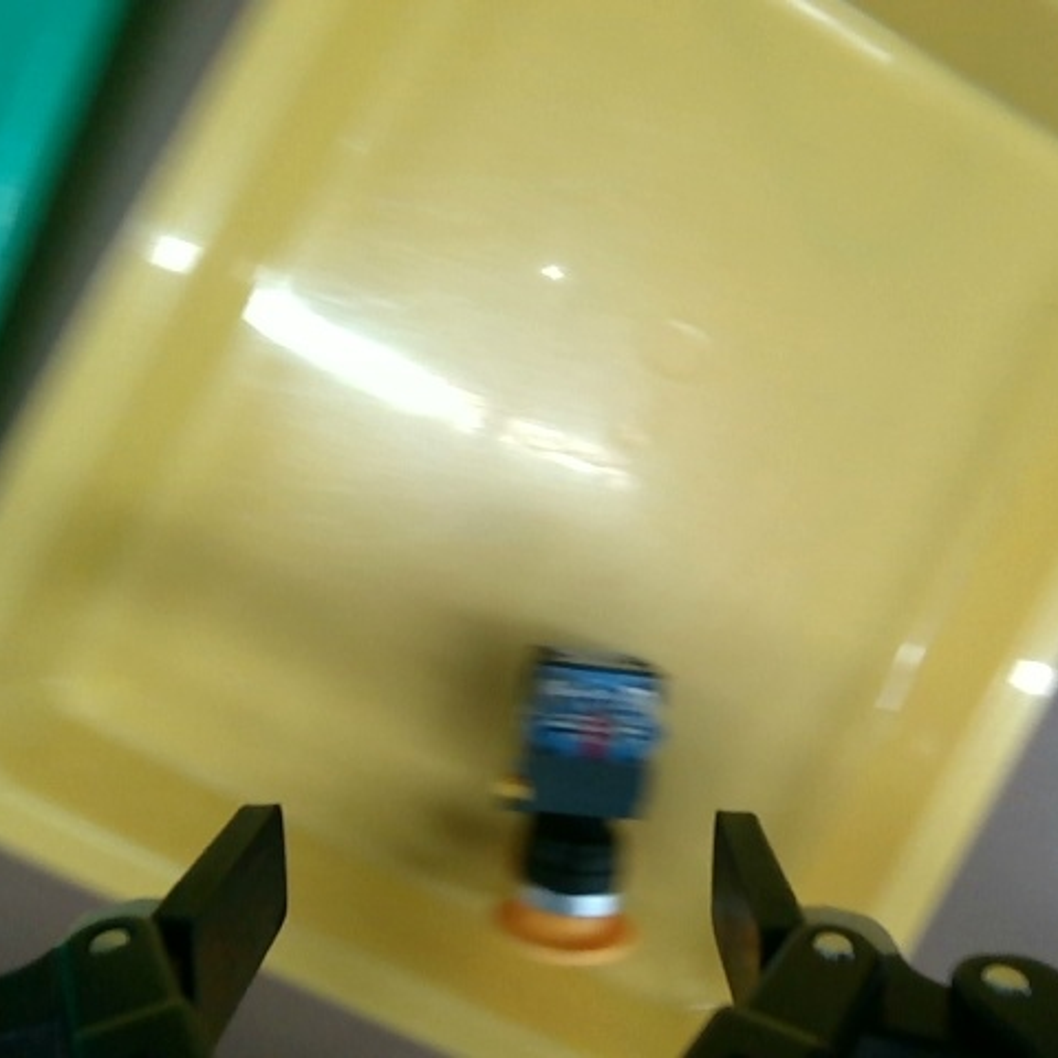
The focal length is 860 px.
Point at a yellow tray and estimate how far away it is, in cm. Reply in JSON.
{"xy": [768, 351], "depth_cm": 24.7}
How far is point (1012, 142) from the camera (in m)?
0.249
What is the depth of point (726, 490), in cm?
24.8
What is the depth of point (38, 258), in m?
0.228
